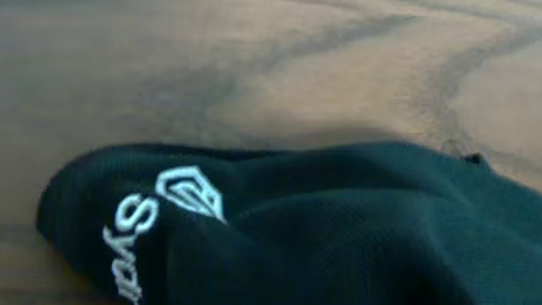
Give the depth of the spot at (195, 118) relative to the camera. 15.0 cm.
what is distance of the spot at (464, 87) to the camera 19.9 cm.
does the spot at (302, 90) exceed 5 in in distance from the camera Yes.
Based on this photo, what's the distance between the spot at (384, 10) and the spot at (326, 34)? 3.2 cm.
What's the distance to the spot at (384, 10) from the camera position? 19.9 cm.
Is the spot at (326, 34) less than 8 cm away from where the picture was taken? No.
